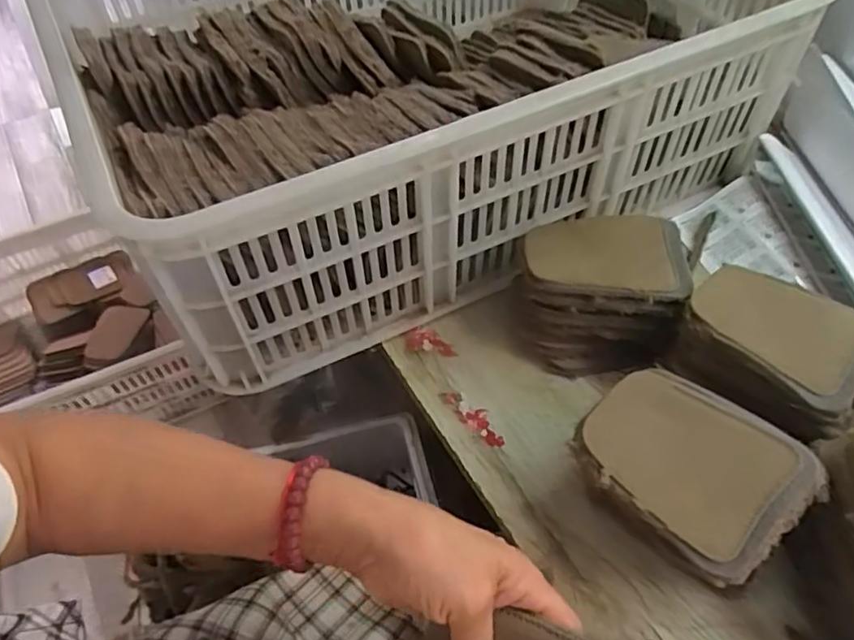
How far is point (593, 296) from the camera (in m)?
0.493
